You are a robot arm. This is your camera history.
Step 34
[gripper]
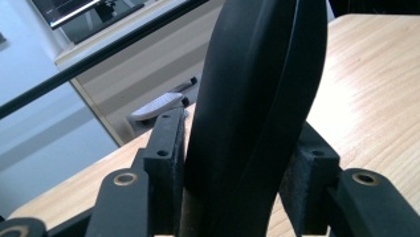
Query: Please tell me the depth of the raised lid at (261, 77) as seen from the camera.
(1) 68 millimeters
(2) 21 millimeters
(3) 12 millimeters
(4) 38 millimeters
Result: 1
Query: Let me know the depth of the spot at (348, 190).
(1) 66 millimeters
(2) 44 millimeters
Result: 1
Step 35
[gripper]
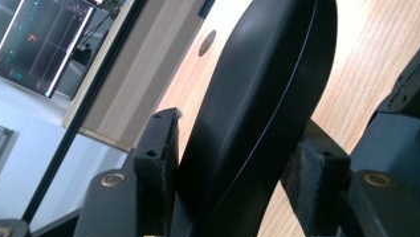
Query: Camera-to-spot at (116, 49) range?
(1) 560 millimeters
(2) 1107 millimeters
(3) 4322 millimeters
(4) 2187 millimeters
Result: 2
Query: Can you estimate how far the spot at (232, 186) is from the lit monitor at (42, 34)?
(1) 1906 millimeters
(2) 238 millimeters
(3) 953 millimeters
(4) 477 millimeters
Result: 1
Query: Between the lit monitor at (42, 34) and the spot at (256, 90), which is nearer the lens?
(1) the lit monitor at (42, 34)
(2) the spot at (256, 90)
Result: 2
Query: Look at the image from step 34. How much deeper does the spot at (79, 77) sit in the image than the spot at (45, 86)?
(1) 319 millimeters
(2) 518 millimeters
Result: 1
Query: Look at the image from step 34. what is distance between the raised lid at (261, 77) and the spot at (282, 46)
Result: 8 millimeters
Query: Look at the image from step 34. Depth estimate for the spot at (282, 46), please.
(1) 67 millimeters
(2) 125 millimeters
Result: 1
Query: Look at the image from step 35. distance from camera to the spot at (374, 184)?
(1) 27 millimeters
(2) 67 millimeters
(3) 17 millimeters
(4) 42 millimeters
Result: 2
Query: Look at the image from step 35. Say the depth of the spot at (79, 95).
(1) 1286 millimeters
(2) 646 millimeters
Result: 1
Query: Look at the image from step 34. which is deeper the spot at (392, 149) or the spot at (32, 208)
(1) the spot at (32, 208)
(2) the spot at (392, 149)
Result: 1
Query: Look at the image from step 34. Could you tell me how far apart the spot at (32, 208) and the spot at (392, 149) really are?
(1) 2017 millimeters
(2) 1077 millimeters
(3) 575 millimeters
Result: 3
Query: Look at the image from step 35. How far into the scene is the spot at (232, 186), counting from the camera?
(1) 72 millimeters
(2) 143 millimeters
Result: 1
